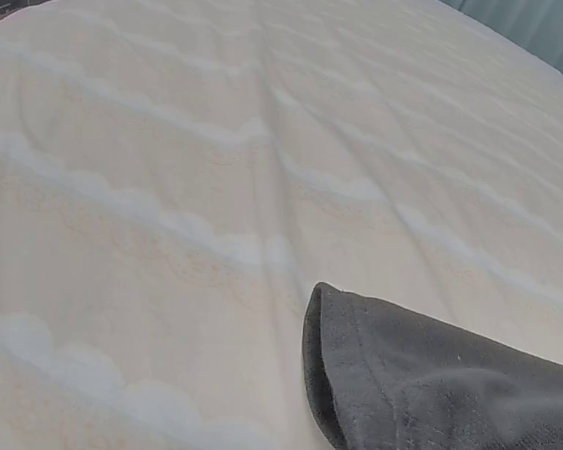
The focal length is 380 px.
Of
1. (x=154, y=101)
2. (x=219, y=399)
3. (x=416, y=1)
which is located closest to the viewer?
(x=219, y=399)

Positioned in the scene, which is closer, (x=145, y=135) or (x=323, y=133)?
(x=145, y=135)

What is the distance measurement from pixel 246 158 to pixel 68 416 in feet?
0.482

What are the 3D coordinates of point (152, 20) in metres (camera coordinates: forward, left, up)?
(0.332, 0.120, 0.180)

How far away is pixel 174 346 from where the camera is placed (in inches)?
5.16

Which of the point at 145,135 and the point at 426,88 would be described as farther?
the point at 426,88

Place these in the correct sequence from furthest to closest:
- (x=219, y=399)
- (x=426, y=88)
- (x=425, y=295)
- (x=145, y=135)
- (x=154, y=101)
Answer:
1. (x=426, y=88)
2. (x=154, y=101)
3. (x=145, y=135)
4. (x=425, y=295)
5. (x=219, y=399)

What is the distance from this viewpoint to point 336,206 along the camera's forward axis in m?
0.200

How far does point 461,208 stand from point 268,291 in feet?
0.485

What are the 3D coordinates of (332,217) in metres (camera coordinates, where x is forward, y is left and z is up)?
(0.193, -0.025, 0.004)

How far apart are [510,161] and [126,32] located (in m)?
0.342

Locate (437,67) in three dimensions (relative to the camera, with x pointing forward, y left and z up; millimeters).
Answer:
(438, -180, 204)

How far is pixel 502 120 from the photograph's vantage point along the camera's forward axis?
37.3cm

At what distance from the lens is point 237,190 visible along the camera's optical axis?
0.193 metres

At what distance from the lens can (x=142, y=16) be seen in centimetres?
33.4

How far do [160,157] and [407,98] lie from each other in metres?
0.233

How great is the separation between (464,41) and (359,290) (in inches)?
27.74

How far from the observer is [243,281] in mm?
156

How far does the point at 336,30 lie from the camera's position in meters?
0.433

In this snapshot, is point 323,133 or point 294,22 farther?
point 294,22

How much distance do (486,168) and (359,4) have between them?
461 mm

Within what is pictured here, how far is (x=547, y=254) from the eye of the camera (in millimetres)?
219

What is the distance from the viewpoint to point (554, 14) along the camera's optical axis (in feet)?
3.436
